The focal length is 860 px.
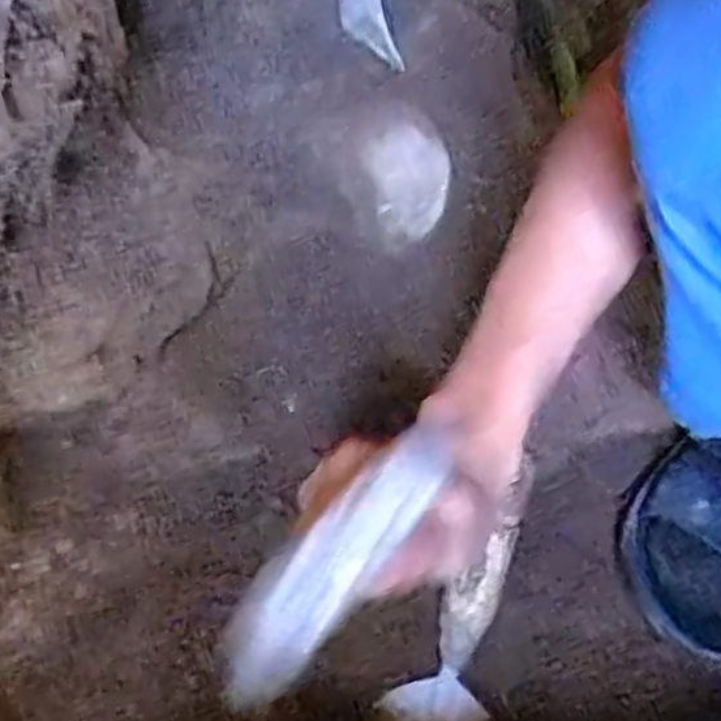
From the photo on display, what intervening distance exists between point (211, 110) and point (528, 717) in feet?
1.426

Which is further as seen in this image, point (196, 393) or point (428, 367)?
point (428, 367)

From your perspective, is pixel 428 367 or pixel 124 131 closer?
pixel 124 131

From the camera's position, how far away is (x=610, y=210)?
449 millimetres

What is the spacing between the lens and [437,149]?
582 millimetres

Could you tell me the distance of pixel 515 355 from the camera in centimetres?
42.6

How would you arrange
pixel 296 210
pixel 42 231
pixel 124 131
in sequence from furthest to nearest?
pixel 296 210 > pixel 124 131 > pixel 42 231

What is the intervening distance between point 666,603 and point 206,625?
0.285 m

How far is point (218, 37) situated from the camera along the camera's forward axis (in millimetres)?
554

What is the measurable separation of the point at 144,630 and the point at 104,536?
0.060 metres

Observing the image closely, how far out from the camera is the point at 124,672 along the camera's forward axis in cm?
47.3

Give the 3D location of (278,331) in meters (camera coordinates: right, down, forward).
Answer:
(-0.053, -0.018, 0.556)

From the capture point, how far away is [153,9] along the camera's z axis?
1.676ft

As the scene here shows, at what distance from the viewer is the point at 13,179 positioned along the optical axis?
37.1 centimetres

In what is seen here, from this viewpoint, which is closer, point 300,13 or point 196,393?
point 196,393

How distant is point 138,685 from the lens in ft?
1.544

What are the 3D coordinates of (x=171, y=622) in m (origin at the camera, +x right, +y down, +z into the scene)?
(-0.109, 0.151, 0.494)

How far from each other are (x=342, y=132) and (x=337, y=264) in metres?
0.083

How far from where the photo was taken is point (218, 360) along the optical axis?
54.3 cm

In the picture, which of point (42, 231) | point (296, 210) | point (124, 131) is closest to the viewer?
point (42, 231)

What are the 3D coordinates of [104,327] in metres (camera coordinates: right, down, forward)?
(-0.136, -0.017, 0.456)

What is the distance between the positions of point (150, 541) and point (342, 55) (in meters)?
0.349

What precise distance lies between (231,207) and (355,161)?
0.086m
